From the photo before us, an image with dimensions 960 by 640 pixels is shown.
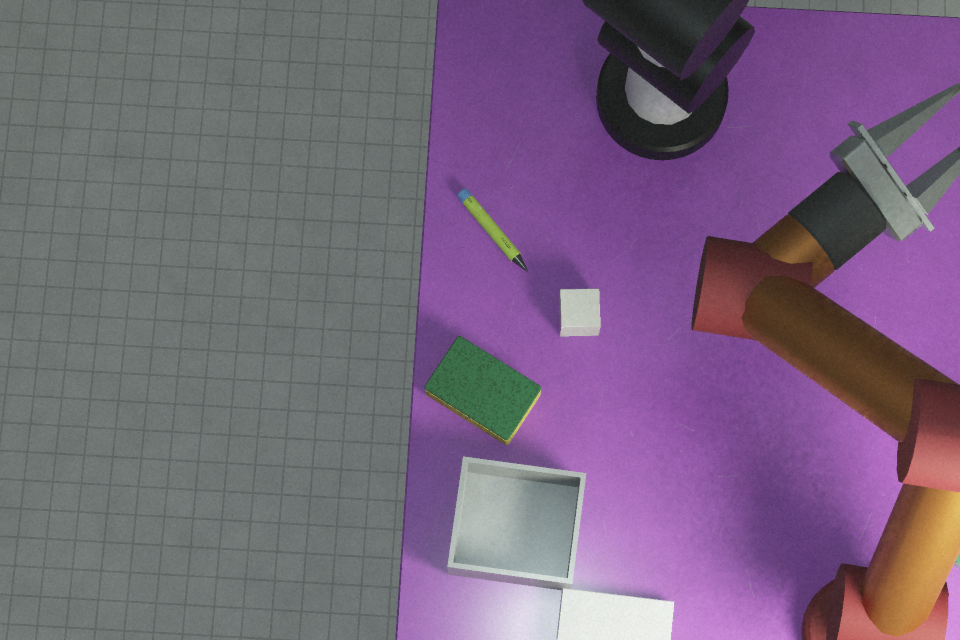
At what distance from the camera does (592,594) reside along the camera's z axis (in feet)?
6.866

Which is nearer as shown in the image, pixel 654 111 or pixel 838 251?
pixel 838 251

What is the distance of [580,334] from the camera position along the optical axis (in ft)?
7.142

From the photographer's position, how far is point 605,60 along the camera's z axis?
2225 mm

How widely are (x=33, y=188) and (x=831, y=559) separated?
1.496 m

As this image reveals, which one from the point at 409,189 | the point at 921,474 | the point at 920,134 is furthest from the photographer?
the point at 409,189

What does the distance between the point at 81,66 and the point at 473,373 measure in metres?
1.271

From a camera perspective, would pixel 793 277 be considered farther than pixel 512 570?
No

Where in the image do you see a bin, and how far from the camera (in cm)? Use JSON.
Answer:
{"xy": [516, 523], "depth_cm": 213.3}

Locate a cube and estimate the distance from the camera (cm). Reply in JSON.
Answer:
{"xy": [579, 312], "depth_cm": 214.8}

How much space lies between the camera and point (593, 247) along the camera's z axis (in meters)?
2.207

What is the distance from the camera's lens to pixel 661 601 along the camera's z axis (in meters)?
2.091

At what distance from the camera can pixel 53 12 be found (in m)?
3.194

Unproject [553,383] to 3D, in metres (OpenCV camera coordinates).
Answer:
(0.076, 0.066, 2.171)

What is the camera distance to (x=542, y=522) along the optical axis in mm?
2133

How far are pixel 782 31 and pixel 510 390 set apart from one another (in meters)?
0.503

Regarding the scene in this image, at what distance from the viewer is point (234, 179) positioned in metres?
3.128

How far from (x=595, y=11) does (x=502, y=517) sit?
0.539m

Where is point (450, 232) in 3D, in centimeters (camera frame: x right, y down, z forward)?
(-3.1, -9.2, 221.1)
